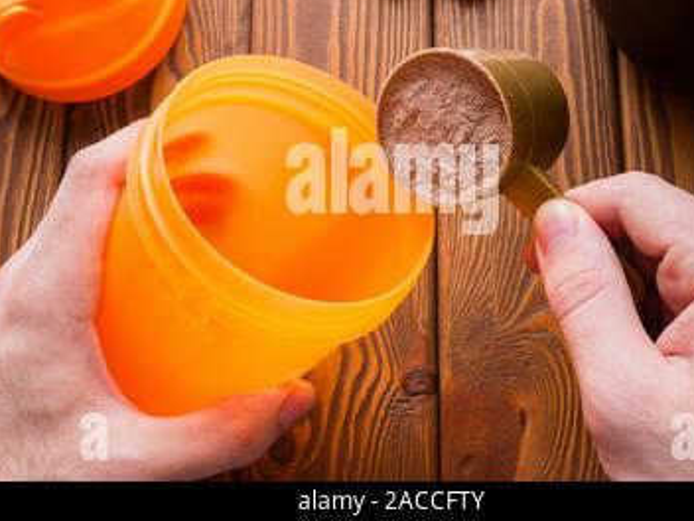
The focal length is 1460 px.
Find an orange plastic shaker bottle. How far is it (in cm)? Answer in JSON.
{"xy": [247, 241], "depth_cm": 51.4}
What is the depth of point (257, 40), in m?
0.594
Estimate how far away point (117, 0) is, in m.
0.585
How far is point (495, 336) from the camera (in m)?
0.559
